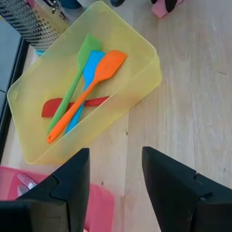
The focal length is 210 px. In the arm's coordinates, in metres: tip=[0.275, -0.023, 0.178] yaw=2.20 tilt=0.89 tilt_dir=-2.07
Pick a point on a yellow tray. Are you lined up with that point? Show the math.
Yellow tray: pixel (145, 77)
Spot straight below the gripper: (174, 188)
Gap right in the image ~ -0.007 m
Gap up in the image ~ 0.138 m
Image right, in the arm's axes = (cos(yaw), sin(yaw)) = (cos(2.20), sin(2.20)) = (-0.589, 0.808)
Image up, in the arm's axes = (-sin(yaw), cos(yaw)) = (-0.808, -0.589)
Move = gap right * image right + gap up * image up = -0.007 * (-0.589, 0.808) + 0.138 * (-0.808, -0.589) = (-0.107, -0.087) m
Target = tip + move = (0.275, -0.023) + (-0.107, -0.087) = (0.168, -0.110) m
Length of the move = sqrt((-0.107)**2 + (-0.087)**2) = 0.138 m
Lined up (within 0.02 m)? 0.138 >= 0.02, so no
